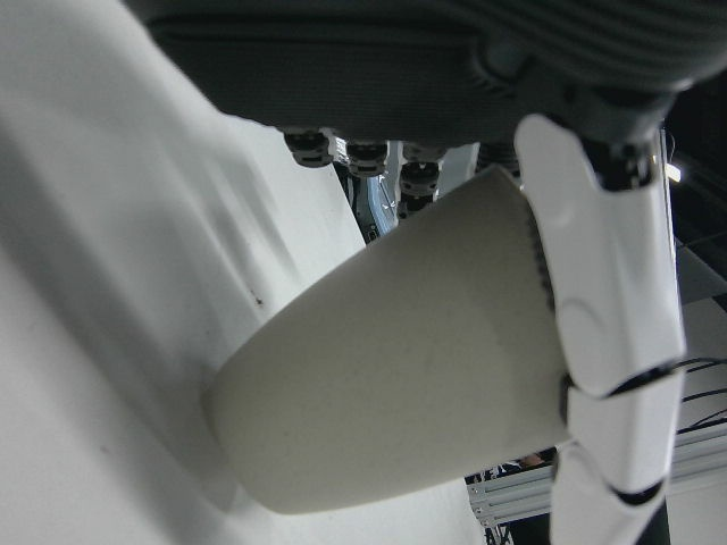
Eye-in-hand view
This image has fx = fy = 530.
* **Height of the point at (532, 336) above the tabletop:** 97mm
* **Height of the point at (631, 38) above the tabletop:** 114mm
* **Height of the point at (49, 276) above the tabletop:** 0mm
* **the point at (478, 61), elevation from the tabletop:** 100mm
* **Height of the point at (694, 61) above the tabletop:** 120mm
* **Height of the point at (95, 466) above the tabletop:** 0mm
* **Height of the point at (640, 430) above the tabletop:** 107mm
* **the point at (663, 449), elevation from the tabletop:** 110mm
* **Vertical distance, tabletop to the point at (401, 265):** 76mm
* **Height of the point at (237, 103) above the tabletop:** 62mm
